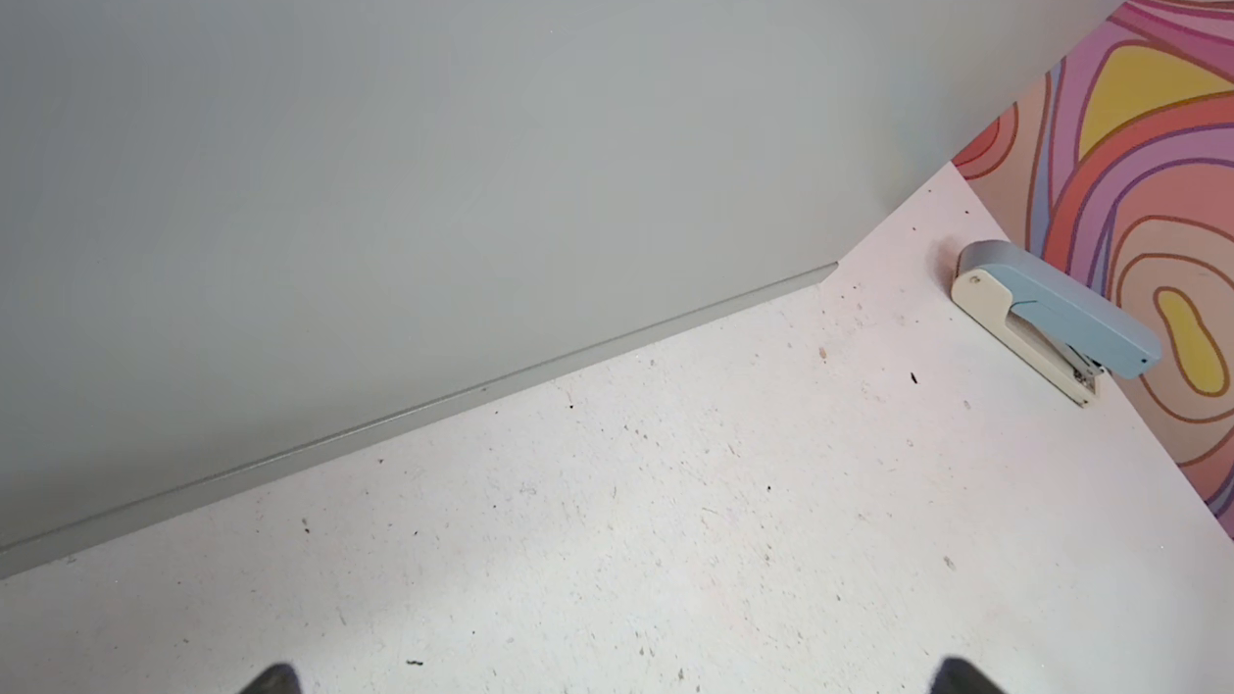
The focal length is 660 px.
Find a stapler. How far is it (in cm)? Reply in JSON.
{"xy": [1049, 318], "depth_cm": 50.1}
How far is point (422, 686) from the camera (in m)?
0.246
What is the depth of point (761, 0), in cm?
16.2
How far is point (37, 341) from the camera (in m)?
0.136
